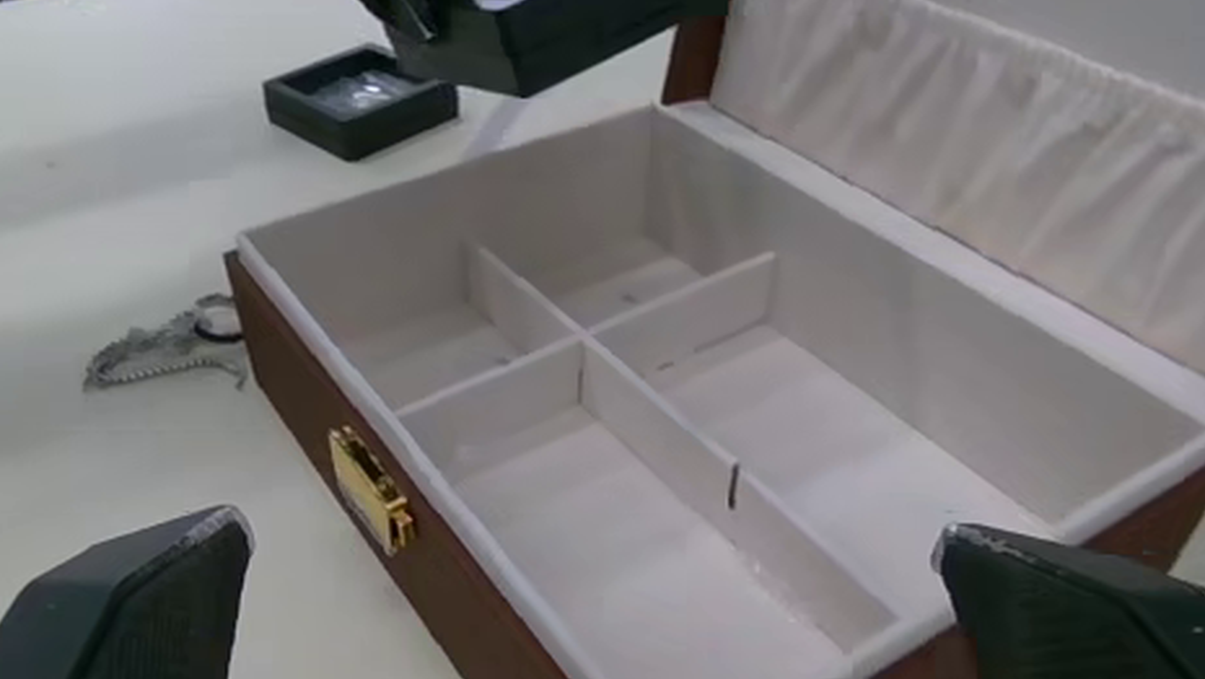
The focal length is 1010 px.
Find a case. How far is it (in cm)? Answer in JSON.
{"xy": [851, 278], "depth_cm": 30.7}
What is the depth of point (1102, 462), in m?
0.256
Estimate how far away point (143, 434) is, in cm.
32.8
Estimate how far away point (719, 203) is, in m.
0.348
